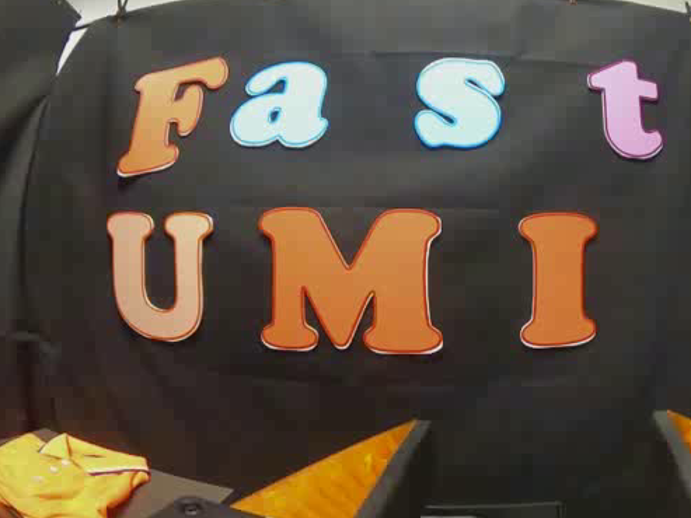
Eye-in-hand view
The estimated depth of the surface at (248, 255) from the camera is 984 millimetres.
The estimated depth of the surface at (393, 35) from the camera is 1028 millimetres.
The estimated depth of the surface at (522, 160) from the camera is 911 millimetres.
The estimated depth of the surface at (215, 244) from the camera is 1001 millimetres.
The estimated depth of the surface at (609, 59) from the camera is 923 millimetres.
